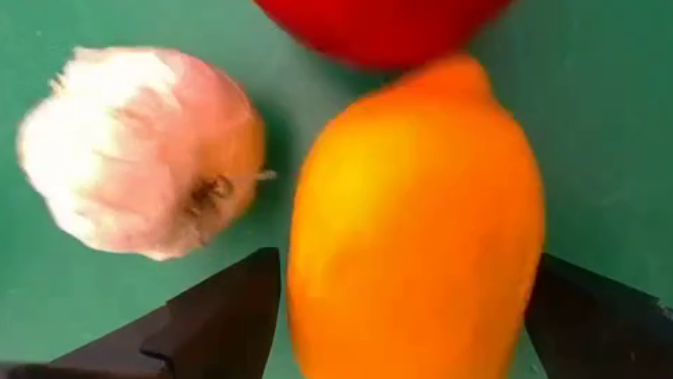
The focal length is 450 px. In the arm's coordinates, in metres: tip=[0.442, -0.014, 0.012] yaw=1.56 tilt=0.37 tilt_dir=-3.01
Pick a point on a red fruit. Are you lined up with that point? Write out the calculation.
Red fruit: pixel (383, 3)
Spot straight below the gripper: (403, 275)
Offset right in the image: about -0.004 m
Offset up in the image: about 0.050 m
Image right, in the arm's axes = (cos(yaw), sin(yaw)) = (cos(1.56), sin(1.56)) = (0.011, 1.000)
Image up, in the arm's axes = (-sin(yaw), cos(yaw)) = (-1.000, 0.011)
Move = offset right * image right + offset up * image up = -0.004 * (0.011, 1.000) + 0.050 * (-1.000, 0.011) = (-0.050, -0.003) m
Goal = tip + move = (0.442, -0.014) + (-0.050, -0.003) = (0.392, -0.017) m
Distance to move = sqrt((-0.050)^2 + (-0.003)^2) = 0.050 m
Lined up (within 0.02 m)? 0.050 >= 0.02, so no
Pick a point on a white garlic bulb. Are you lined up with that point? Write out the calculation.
White garlic bulb: pixel (143, 136)
Spot straight below the gripper: (403, 275)
Offset right in the image: about -0.048 m
Offset up in the image: about 0.030 m
Image right, in the arm's axes = (cos(yaw), sin(yaw)) = (cos(1.56), sin(1.56)) = (0.011, 1.000)
Image up, in the arm's axes = (-sin(yaw), cos(yaw)) = (-1.000, 0.011)
Move = offset right * image right + offset up * image up = -0.048 * (0.011, 1.000) + 0.030 * (-1.000, 0.011) = (-0.031, -0.048) m
Goal = tip + move = (0.442, -0.014) + (-0.031, -0.048) = (0.411, -0.062) m
Distance to move = sqrt((-0.031)^2 + (-0.048)^2) = 0.057 m
Lined up (within 0.02 m)? 0.057 >= 0.02, so no
